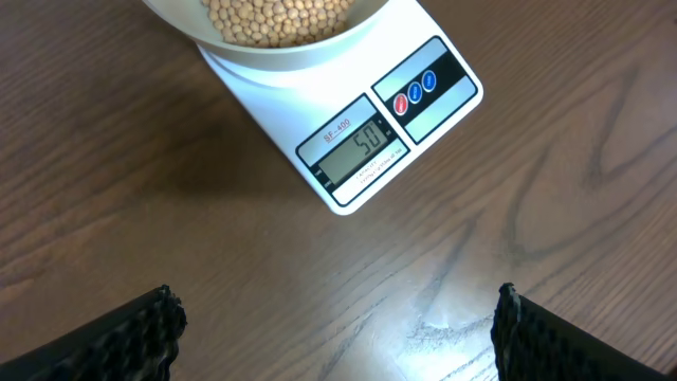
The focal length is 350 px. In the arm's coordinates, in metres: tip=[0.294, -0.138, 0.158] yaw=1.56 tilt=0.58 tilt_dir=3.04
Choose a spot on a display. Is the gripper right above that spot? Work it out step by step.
Display: at (361, 146)
Spot straight below the gripper: (325, 262)
Gap right in the picture ≈ 0.024 m
Gap up in the picture ≈ 0.085 m
Picture right, in the arm's axes = (cos(yaw), sin(yaw)) = (cos(1.56), sin(1.56)) = (0.011, 1.000)
Picture up, in the arm's axes = (-sin(yaw), cos(yaw)) = (-1.000, 0.011)
Move = gap right · picture right + gap up · picture up = 0.024 · (0.011, 1.000) + 0.085 · (-1.000, 0.011) = (-0.085, 0.025) m
New position = tip + move = (0.294, -0.138) + (-0.085, 0.025) = (0.209, -0.113) m
Length of the move = √((-0.085)² + 0.025²) = 0.089 m
Lined up (within 0.02 m)? 0.089 ≥ 0.02, so no
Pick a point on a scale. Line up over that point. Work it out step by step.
Scale: at (353, 114)
Spot straight below the gripper: (325, 262)
Gap right in the picture ≈ 0.018 m
Gap up in the picture ≈ 0.108 m
Picture right, in the arm's axes = (cos(yaw), sin(yaw)) = (cos(1.56), sin(1.56)) = (0.011, 1.000)
Picture up, in the arm's axes = (-sin(yaw), cos(yaw)) = (-1.000, 0.011)
Move = gap right · picture right + gap up · picture up = 0.018 · (0.011, 1.000) + 0.108 · (-1.000, 0.011) = (-0.108, 0.019) m
New position = tip + move = (0.294, -0.138) + (-0.108, 0.019) = (0.186, -0.119) m
Length of the move = √((-0.108)² + 0.019²) = 0.110 m
Lined up to begin with (within 0.02 m)? 0.110 ≥ 0.02, so no
